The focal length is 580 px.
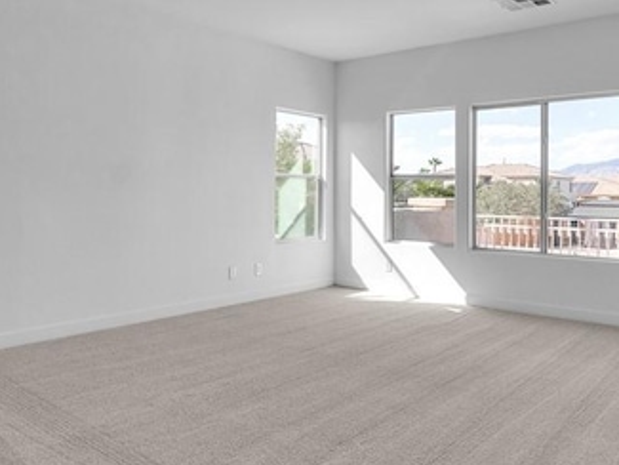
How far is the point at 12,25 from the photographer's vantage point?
14.3ft

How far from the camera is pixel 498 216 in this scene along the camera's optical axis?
607 centimetres

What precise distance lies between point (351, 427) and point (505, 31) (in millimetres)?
4397

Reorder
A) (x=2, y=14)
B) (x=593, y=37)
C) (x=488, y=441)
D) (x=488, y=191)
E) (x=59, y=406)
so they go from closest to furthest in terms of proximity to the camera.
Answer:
(x=488, y=441) < (x=59, y=406) < (x=2, y=14) < (x=593, y=37) < (x=488, y=191)

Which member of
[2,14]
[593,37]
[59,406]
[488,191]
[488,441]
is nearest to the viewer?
[488,441]

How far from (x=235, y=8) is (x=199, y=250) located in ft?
7.63

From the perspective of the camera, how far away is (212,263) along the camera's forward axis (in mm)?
5926

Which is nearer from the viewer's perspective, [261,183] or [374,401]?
[374,401]

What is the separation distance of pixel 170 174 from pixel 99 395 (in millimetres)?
2563

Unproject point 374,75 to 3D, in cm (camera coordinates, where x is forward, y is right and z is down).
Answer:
(685, 79, -189)

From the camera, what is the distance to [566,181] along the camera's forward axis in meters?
5.58

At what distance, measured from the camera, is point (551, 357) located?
416 centimetres

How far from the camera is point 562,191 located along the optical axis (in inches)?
221

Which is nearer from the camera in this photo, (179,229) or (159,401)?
(159,401)

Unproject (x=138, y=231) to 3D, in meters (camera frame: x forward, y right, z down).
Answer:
(5.29, -1.54, -0.02)

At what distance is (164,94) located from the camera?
542 centimetres

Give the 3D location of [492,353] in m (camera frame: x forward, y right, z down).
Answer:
(4.27, 1.36, 0.89)

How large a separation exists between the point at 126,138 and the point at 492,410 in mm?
3752

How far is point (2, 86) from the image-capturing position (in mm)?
4336

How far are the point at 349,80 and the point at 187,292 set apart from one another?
10.8ft

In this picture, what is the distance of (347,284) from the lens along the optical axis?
285 inches

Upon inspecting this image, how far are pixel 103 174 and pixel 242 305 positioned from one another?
6.47ft

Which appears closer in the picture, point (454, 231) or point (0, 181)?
point (0, 181)
